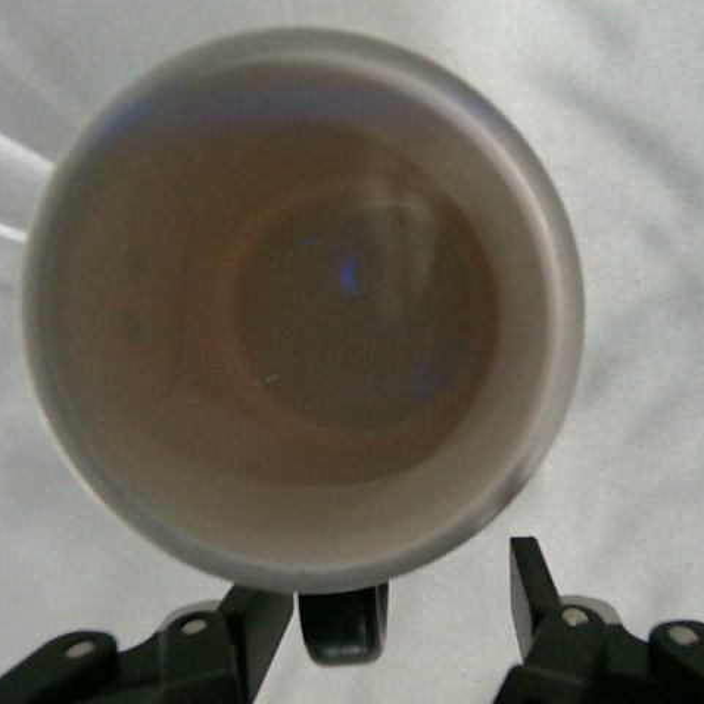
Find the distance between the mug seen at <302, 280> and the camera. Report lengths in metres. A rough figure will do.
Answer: Its depth is about 0.16 metres.
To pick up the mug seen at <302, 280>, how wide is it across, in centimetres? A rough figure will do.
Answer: About 10 centimetres, judging by the image.
